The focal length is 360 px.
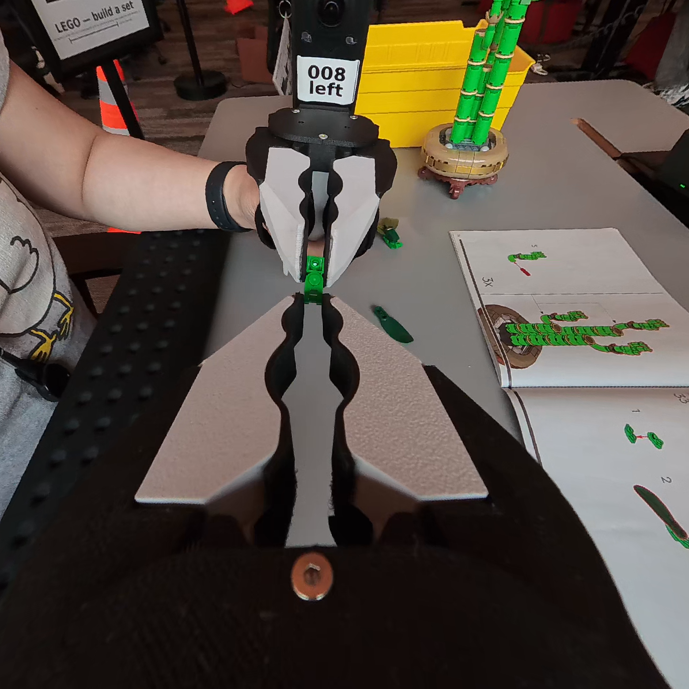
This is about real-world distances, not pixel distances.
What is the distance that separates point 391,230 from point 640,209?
11.69 inches

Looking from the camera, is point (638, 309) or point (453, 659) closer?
point (453, 659)

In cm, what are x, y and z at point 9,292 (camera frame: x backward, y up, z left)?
(-24.8, 4.0, 25.6)

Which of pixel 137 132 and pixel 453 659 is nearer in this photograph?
pixel 453 659

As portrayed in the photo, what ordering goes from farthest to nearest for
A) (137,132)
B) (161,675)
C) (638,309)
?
(137,132) > (638,309) > (161,675)

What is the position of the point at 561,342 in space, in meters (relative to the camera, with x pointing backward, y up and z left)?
(-0.307, 0.004, -0.174)

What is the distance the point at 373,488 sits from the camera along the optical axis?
0.230 feet

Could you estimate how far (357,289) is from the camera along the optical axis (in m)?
0.346

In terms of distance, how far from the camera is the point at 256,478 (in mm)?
68

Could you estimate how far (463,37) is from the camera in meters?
0.567

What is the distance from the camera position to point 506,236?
39.7 cm

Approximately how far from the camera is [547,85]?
25.97 inches

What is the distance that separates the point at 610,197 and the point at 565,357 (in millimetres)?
277

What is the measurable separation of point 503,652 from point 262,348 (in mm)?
78

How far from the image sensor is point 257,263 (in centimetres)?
36.6

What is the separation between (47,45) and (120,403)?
0.649 meters

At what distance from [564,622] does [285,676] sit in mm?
36

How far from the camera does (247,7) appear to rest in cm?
380.1

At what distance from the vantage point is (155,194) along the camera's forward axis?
329mm

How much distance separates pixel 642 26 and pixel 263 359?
4345mm

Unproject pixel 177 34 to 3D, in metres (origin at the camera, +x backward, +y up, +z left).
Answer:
(-3.278, 3.107, 1.689)

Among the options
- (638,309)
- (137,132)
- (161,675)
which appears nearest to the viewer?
(161,675)
